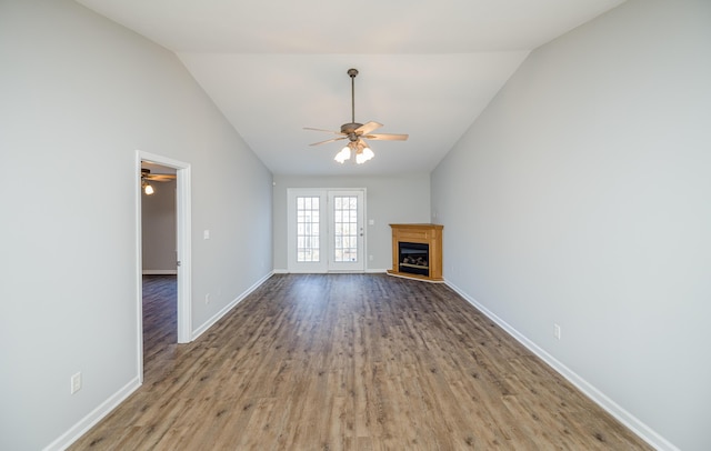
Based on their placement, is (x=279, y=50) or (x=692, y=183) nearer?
(x=692, y=183)

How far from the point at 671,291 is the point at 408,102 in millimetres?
3386

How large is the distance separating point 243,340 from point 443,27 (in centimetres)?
372

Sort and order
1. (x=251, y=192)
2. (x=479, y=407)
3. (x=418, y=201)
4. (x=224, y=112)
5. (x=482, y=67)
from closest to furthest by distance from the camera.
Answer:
(x=479, y=407), (x=482, y=67), (x=224, y=112), (x=251, y=192), (x=418, y=201)

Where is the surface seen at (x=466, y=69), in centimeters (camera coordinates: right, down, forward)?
(130, -184, 349)

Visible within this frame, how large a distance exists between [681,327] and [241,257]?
5.08m

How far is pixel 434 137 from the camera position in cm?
523

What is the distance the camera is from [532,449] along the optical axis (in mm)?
1805

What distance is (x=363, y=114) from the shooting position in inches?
172

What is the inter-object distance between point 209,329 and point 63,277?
2078mm

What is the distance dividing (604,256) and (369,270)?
557 cm

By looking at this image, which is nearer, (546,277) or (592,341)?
(592,341)

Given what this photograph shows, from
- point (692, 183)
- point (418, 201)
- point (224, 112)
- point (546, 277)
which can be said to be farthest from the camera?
point (418, 201)

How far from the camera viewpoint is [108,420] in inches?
82.2

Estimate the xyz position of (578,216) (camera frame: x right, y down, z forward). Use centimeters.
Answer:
(187, -8, 249)

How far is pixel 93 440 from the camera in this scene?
1.90m

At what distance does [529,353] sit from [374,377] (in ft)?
5.47

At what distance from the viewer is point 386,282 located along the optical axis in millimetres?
6434

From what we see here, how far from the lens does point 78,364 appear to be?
6.46ft

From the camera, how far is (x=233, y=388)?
8.07ft

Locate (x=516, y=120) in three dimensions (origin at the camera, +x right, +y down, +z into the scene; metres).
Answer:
(1.86, -1.22, 3.43)

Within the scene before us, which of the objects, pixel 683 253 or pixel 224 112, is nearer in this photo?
pixel 683 253

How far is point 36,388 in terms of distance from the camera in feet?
5.57
